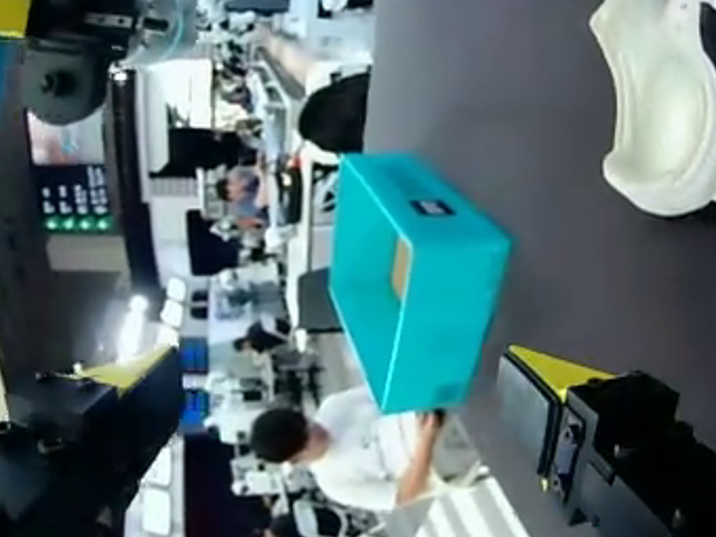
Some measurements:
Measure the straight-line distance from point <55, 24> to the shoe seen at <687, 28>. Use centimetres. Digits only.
39.4
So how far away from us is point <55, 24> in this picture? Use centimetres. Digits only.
20.8
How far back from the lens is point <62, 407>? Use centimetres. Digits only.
6.5
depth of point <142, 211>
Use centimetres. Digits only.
588.2
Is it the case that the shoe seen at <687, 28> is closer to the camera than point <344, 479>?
Yes
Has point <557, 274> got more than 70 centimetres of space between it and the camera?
No
